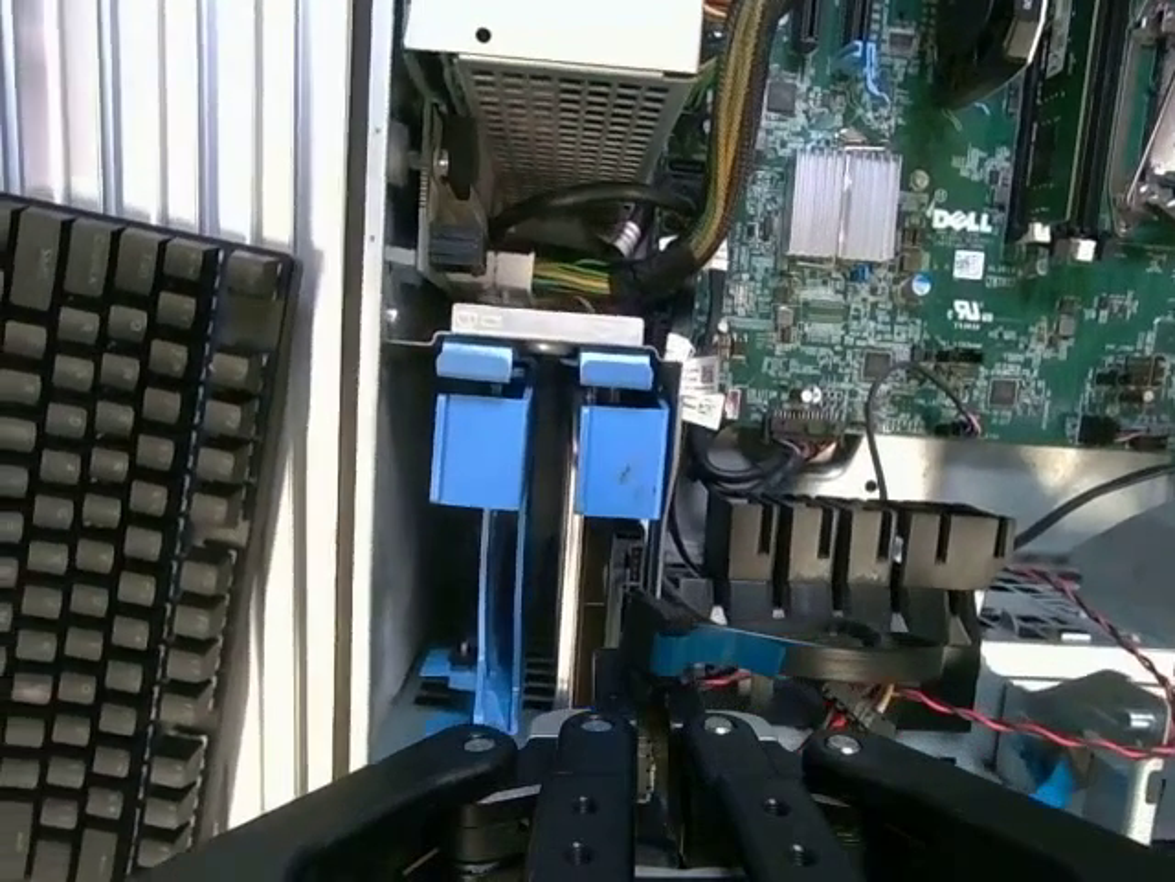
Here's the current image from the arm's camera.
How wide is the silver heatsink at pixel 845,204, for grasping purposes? 0.044 metres
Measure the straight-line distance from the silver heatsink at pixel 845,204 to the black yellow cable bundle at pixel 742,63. 0.102 metres
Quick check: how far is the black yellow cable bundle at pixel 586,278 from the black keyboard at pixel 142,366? 0.188 metres
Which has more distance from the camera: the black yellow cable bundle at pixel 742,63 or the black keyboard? The black keyboard
